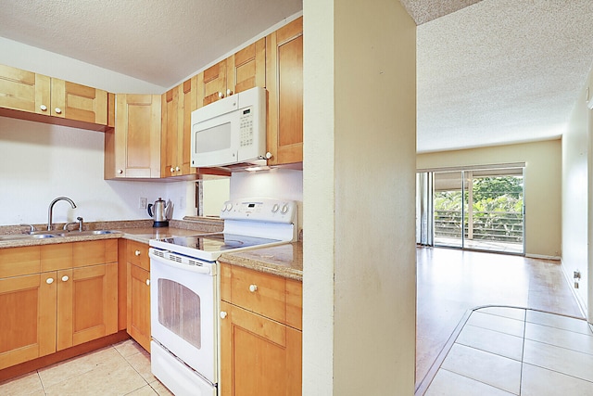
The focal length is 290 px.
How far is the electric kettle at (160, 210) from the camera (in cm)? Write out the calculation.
Endpoints: (158, 197), (158, 227)
Real size ≈ 31.5 cm
Size in the image = 227 - 197 = 30 px
Distance from the camera = focal length · real size / size in the image = 290 · 31.5 / 30 = 304.5 cm
